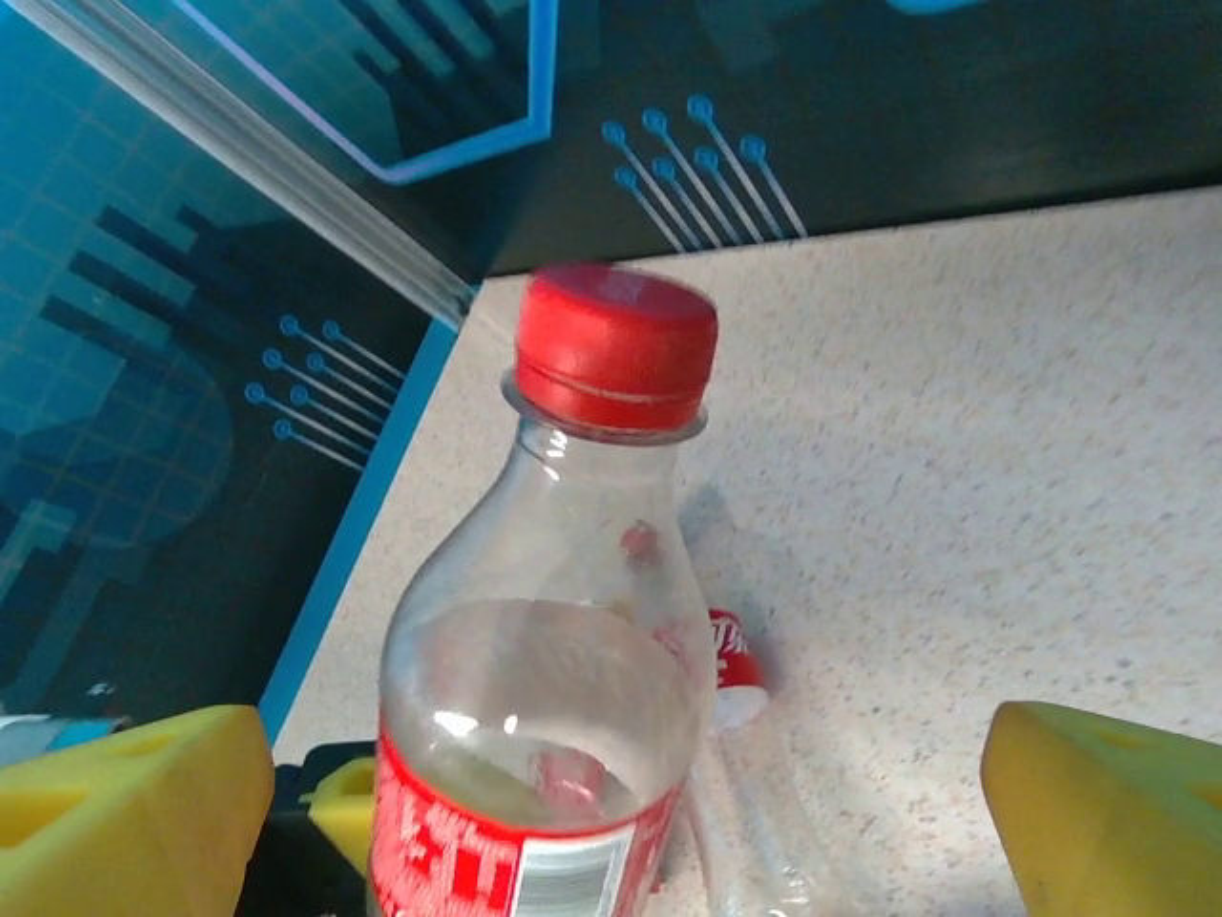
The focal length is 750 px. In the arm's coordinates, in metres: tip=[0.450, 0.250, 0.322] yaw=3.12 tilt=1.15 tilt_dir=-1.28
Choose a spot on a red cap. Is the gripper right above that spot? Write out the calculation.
Red cap: pixel (615, 344)
Where the gripper would land: (1057, 891)
Offset right in the picture ≈ 0.013 m (measured in the arm's xy plane; from this camera angle, the point appears left of the landing spot)
Offset up in the picture ≈ 0.045 m
Picture right, in the arm's axes = (cos(yaw), sin(yaw)) = (cos(3.12), sin(3.12)) = (-1.000, 0.022)
Picture up, in the arm's axes = (-sin(yaw), cos(yaw)) = (-0.022, -1.000)
Move = offset right * picture right + offset up * picture up = 0.013 * (-1.000, 0.022) + 0.045 * (-0.022, -1.000) = (-0.014, -0.045) m
New position = tip + move = (0.450, 0.250) + (-0.014, -0.045) = (0.436, 0.205) m
Length of the move = sqrt((-0.014)^2 + (-0.045)^2) = 0.047 m
Lined up (within 0.02 m)? 0.047 >= 0.02, so no
